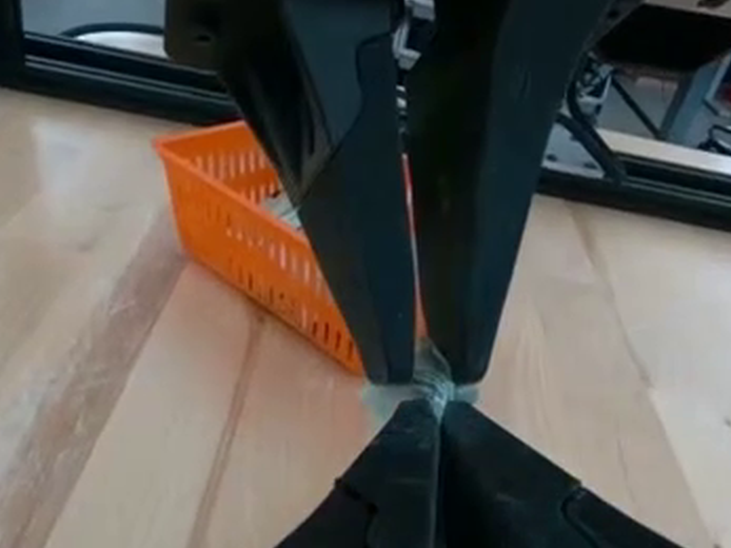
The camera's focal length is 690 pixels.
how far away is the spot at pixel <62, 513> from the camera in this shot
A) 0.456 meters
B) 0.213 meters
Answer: B) 0.213 meters
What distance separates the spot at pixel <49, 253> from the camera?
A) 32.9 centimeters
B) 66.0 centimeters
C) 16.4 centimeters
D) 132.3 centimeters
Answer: A) 32.9 centimeters
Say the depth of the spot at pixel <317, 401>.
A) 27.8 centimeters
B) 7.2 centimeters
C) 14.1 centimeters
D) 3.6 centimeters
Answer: A) 27.8 centimeters
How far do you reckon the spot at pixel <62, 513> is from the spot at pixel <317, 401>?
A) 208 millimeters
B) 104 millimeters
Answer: B) 104 millimeters
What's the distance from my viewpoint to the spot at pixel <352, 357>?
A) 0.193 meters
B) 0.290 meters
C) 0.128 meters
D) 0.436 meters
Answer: B) 0.290 meters
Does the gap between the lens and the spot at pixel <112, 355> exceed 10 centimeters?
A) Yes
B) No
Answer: A) Yes
